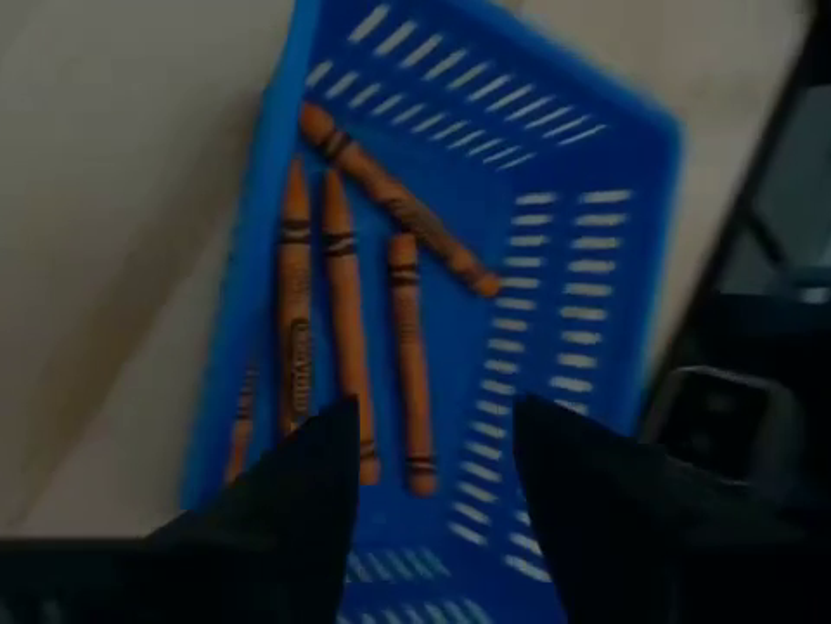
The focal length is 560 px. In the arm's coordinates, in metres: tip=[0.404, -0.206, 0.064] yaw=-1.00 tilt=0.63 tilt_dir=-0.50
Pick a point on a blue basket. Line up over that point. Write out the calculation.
Blue basket: at (535, 153)
Going straight down, the gripper lands at: (323, 375)
Offset right in the image ≈ 0.063 m
Offset up in the image ≈ 0.064 m
Image right, in the arm's axes = (cos(yaw), sin(yaw)) = (cos(-1.00), sin(-1.00)) = (0.540, -0.841)
Image up, in the arm's axes = (-sin(yaw), cos(yaw)) = (0.841, 0.540)
Move = offset right × image right + offset up × image up = 0.063 × (0.540, -0.841) + 0.064 × (0.841, 0.540) = (0.088, -0.018) m
New position = tip + move = (0.404, -0.206) + (0.088, -0.018) = (0.492, -0.224) m
Length of the move = √(0.088² + (-0.018)²) = 0.090 m
Already lined up (within 0.02 m)? 0.090 ≥ 0.02, so no
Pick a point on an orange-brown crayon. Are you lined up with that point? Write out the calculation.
Orange-brown crayon: at (400, 250)
Going straight down, the gripper lands at: (323, 375)
Offset right in the image ≈ 0.026 m
Offset up in the image ≈ 0.035 m
Image right, in the arm's axes = (cos(yaw), sin(yaw)) = (cos(-1.00), sin(-1.00)) = (0.540, -0.841)
Image up, in the arm's axes = (-sin(yaw), cos(yaw)) = (0.841, 0.540)
Move = offset right × image right + offset up × image up = 0.026 × (0.540, -0.841) + 0.035 × (0.841, 0.540) = (0.043, -0.003) m
New position = tip + move = (0.404, -0.206) + (0.043, -0.003) = (0.447, -0.209) m
Length of the move = √(0.043² + (-0.003)²) = 0.043 m
Lined up (within 0.02 m)? 0.043 ≥ 0.02, so no
